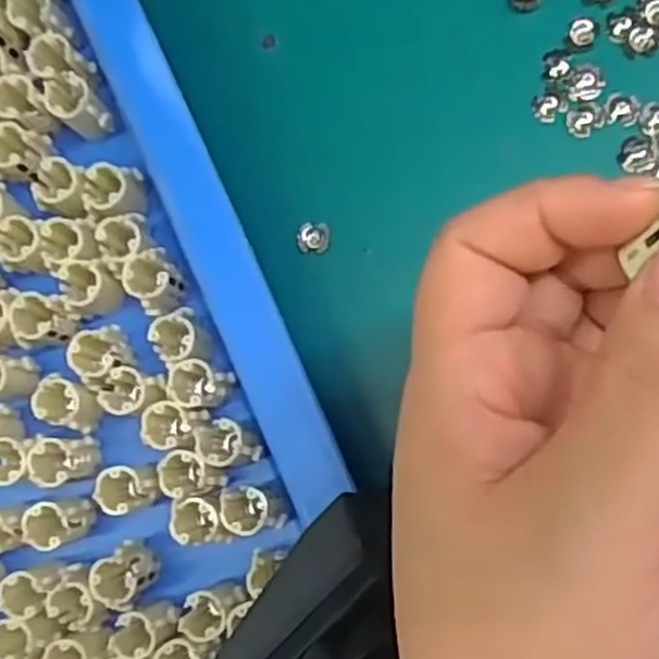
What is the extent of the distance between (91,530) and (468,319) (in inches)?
6.19

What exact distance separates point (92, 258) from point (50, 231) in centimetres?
1.6

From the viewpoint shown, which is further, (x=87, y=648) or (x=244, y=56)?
(x=244, y=56)

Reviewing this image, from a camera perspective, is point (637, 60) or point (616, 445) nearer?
point (616, 445)

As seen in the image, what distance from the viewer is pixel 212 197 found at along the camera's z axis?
0.774 feet

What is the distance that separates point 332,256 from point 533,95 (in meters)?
0.08

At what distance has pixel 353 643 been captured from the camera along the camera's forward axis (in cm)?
17.2

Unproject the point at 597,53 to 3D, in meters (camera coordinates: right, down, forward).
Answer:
(0.082, -0.083, 0.251)

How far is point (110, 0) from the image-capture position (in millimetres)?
249

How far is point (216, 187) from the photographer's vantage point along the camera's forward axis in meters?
0.24

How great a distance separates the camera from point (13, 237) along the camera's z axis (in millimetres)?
264

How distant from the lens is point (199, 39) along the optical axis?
0.28m

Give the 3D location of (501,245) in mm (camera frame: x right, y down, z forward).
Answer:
(34, -17, 163)

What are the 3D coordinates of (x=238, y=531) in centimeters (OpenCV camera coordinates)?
(-2.6, 5.8, 23.5)

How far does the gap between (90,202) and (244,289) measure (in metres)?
0.07

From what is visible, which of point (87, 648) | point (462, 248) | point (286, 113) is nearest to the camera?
point (462, 248)

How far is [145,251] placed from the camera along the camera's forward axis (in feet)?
0.84

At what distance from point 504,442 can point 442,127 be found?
5.56 inches

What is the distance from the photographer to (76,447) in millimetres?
252

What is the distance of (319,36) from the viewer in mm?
277

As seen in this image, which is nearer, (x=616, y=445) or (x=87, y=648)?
(x=616, y=445)

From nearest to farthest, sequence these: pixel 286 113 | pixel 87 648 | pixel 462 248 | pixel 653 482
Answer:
pixel 653 482 → pixel 462 248 → pixel 87 648 → pixel 286 113

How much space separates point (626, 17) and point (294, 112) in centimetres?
10.7
